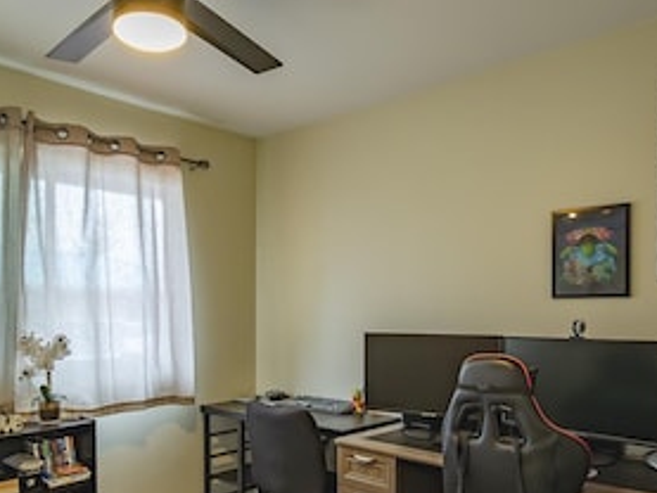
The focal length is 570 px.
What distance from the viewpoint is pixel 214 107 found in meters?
3.50

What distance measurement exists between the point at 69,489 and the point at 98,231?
1.36 m

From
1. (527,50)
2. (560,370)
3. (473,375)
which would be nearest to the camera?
(473,375)

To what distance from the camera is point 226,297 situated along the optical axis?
12.5 feet

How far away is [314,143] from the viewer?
3.81m

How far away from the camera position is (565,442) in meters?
1.82

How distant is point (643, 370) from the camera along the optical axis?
2236mm

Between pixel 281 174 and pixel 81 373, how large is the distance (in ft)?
6.11

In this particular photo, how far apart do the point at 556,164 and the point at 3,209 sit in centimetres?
265

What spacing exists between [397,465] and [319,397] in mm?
1323

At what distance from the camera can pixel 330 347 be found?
3598mm

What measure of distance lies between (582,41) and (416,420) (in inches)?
76.5

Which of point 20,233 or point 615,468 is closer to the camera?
point 615,468

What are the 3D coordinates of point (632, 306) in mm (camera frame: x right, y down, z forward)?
(1296, 283, 2525)

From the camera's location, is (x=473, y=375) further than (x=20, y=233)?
No

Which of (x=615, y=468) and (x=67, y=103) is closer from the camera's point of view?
(x=615, y=468)

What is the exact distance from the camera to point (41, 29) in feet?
8.32

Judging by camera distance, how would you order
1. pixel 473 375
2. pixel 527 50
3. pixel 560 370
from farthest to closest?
pixel 527 50 → pixel 560 370 → pixel 473 375

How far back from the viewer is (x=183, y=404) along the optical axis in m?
3.36

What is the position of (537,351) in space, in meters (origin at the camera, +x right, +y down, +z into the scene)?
(0.90, 0.48, 2.50)

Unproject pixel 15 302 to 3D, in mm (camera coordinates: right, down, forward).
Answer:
(-1542, 286, 2677)

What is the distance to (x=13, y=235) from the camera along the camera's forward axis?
107 inches

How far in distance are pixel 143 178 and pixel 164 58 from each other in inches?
30.6
